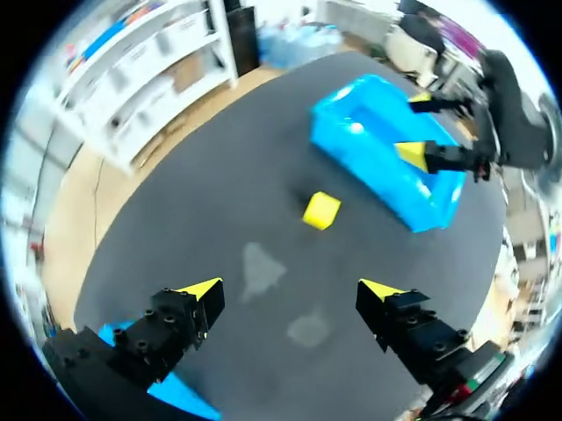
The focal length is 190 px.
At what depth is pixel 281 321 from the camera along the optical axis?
20.7 centimetres

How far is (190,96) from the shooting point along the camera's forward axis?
3.330 ft

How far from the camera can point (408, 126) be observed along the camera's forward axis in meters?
0.258

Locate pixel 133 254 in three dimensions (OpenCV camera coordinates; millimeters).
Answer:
(-258, 66, 218)

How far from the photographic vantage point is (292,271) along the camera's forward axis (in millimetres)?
224

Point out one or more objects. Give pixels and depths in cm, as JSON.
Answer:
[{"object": "yellow cube", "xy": [322, 211], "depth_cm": 21.4}]

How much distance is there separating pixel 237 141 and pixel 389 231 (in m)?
0.268

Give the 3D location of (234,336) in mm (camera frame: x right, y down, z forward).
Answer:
(-74, 161, 198)

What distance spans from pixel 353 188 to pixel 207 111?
1371 mm

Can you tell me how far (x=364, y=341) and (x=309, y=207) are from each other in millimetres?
204

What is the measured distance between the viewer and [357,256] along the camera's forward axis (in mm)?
230

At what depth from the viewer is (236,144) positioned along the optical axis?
269 mm

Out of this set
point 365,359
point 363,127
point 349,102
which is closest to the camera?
point 365,359

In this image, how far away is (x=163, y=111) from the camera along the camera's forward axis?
0.927 meters

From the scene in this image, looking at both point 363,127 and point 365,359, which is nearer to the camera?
point 365,359

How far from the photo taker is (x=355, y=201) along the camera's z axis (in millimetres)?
250

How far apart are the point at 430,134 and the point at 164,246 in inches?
18.45
